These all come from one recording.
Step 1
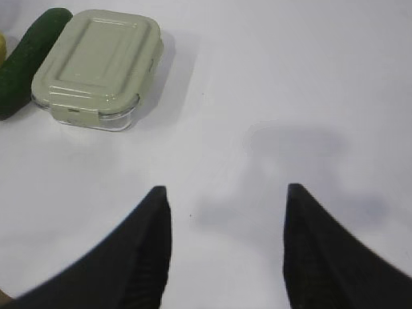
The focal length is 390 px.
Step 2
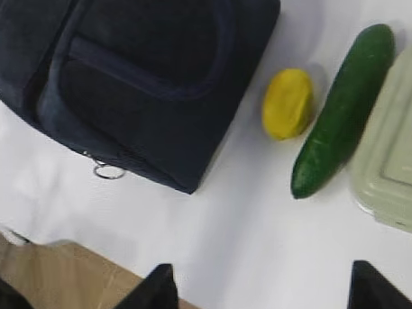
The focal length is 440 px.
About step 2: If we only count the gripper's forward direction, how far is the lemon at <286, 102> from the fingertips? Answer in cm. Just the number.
29.9
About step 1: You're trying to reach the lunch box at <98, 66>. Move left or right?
left
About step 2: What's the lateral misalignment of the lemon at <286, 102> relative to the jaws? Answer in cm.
3.0 right
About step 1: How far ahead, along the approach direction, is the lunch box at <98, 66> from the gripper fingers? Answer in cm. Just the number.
28.2
